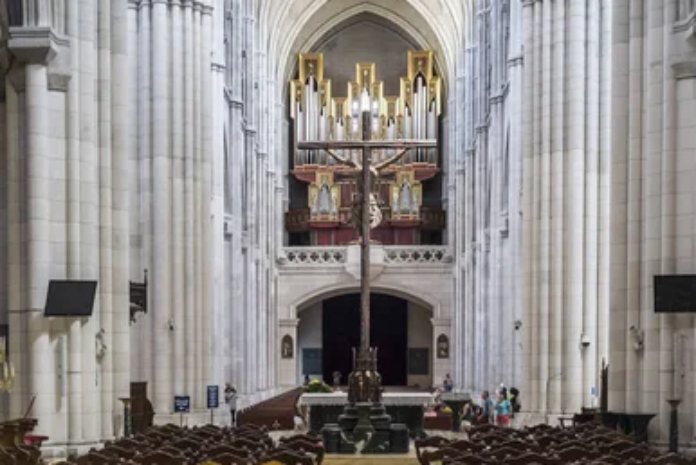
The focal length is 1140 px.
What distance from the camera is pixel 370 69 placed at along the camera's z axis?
54641mm

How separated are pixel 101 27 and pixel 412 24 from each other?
1503 inches

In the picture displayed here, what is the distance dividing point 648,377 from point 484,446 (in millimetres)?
5408

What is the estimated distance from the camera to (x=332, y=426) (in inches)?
831

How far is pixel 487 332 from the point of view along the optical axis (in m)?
39.2

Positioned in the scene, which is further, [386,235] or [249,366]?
[386,235]

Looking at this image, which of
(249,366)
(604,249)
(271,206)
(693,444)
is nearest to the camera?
(693,444)

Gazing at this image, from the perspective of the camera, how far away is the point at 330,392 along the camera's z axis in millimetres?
31913

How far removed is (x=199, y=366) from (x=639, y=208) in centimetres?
1197

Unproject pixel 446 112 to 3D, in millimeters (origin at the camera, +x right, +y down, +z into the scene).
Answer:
(4755, -5801, 55343)

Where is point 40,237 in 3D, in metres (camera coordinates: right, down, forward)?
(-4.56, 0.07, 16.97)

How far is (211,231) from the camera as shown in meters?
28.3

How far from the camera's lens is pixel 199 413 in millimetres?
26673

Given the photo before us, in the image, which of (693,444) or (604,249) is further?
(604,249)

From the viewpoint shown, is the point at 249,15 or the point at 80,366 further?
the point at 249,15

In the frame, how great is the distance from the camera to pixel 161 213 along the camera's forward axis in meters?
26.1

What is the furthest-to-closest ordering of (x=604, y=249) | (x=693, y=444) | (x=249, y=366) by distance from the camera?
1. (x=249, y=366)
2. (x=604, y=249)
3. (x=693, y=444)

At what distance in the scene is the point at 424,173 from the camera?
2150 inches

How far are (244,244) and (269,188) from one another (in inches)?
383

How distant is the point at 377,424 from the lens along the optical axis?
20.9m

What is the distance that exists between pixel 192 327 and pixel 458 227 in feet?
77.2

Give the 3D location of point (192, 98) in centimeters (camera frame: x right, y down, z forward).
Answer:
(-367, -316, 2691)

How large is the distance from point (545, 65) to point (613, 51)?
695 cm
